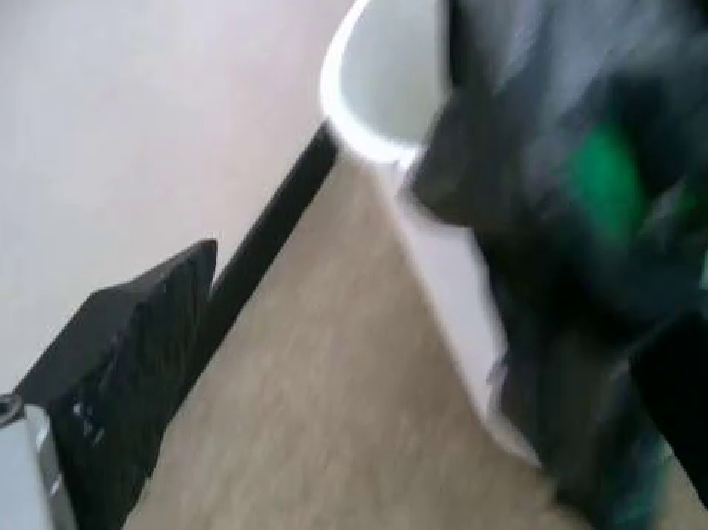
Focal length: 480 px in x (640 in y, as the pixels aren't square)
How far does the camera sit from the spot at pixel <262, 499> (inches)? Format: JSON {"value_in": 19.4}
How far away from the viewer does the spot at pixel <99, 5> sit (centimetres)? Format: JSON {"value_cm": 49.8}
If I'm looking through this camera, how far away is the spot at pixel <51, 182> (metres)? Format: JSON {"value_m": 0.485}
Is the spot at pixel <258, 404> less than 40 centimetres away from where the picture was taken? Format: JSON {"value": false}
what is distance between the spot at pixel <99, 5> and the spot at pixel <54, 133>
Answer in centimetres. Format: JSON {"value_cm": 11.1}
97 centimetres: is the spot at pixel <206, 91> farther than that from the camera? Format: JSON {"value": false}
